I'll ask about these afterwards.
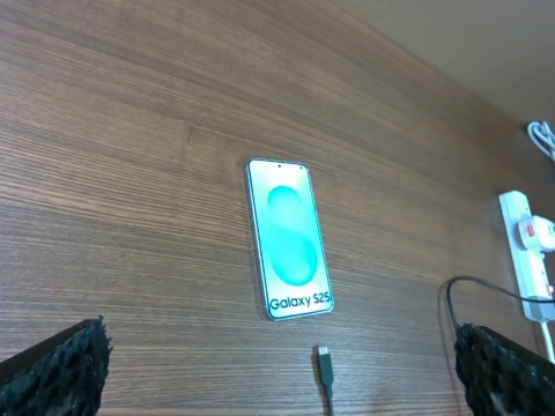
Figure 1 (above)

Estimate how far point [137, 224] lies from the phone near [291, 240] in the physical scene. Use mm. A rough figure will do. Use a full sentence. The vector from the phone near [291, 240] to point [137, 224] has a length of 131 mm.
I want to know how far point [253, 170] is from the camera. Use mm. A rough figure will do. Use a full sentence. The z-distance from the camera to point [253, 170] is 345 mm.
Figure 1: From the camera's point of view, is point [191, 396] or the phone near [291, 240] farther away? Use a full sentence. Of the phone near [291, 240] and point [191, 396], the camera is farther from the phone near [291, 240].
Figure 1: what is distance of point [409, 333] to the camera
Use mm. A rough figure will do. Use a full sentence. By my estimate, point [409, 333] is 393 mm from the camera.
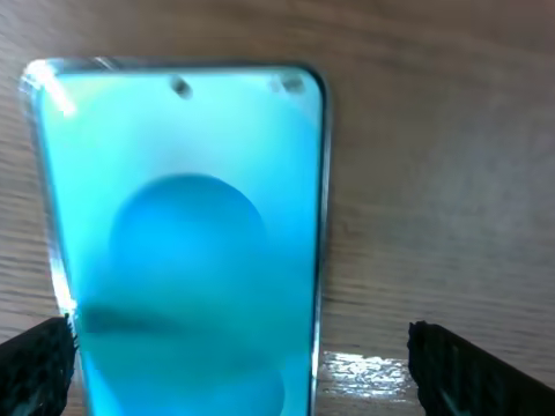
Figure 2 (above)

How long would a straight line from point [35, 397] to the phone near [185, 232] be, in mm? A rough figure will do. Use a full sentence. The direct distance between point [35, 397] and the phone near [185, 232] works out to 49 mm.
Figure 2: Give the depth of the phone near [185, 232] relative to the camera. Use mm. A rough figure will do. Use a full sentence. The distance from the camera to the phone near [185, 232] is 97 mm.
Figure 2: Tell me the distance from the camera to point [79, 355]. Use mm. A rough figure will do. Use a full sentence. Relative to the camera, point [79, 355] sits at a depth of 109 mm.
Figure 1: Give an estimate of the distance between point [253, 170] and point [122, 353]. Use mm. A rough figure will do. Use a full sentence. The actual distance between point [253, 170] and point [122, 353] is close to 182 mm.
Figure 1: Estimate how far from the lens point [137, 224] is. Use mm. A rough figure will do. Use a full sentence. Point [137, 224] sits 279 mm from the camera.
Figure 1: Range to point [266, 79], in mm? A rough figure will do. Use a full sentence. Relative to the camera, point [266, 79] sits at a depth of 404 mm.
